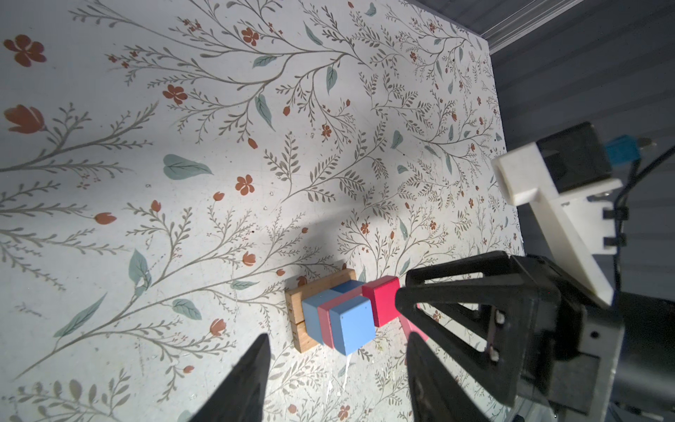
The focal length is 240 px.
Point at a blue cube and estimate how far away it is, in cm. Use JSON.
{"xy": [352, 324], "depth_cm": 17.2}
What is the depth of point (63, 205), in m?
0.146
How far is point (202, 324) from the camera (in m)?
0.182
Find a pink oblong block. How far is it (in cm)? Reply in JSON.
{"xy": [324, 309], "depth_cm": 18.2}
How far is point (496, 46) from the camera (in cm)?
57.6
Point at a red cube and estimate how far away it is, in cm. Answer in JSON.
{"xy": [380, 289], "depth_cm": 19.0}
